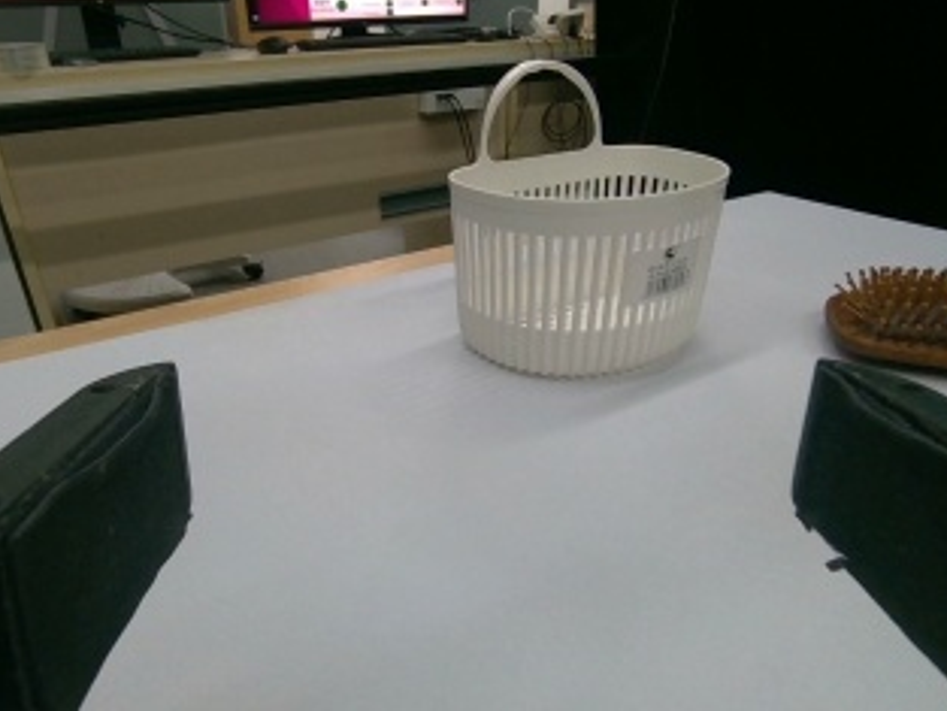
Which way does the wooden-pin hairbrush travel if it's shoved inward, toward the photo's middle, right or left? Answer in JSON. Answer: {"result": "left"}
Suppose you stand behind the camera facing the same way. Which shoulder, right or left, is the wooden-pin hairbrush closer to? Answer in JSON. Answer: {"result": "right"}
